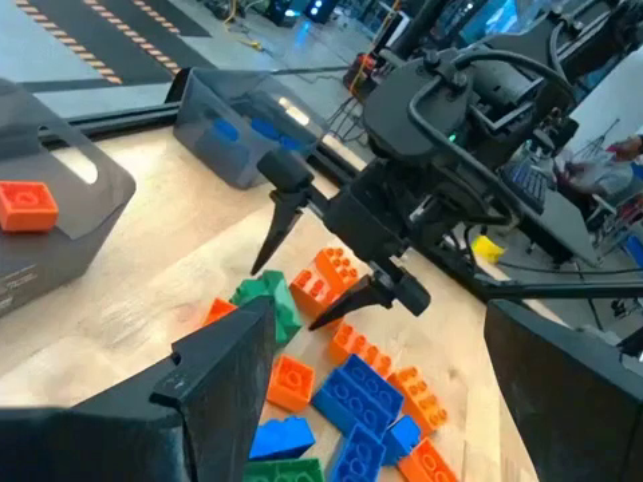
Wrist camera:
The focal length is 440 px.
The estimated distance from the surface at x=122, y=391 to the surface at x=225, y=359 is 1.7 cm.
distance from the surface at x=440, y=110 to the surface at x=248, y=99 is roughly 49.0 cm
Looking through the camera, the surface at x=225, y=359 is about 7.4 cm away.
A straight line from the surface at x=237, y=366 to the surface at x=87, y=47 would be 272.7 cm long.
Taking the surface at x=237, y=366 as the reference, the surface at x=87, y=47 is farther away by 222.3 cm.
Of the surface at x=338, y=27 and the surface at x=122, y=391, the more distant from the viewpoint is the surface at x=338, y=27.
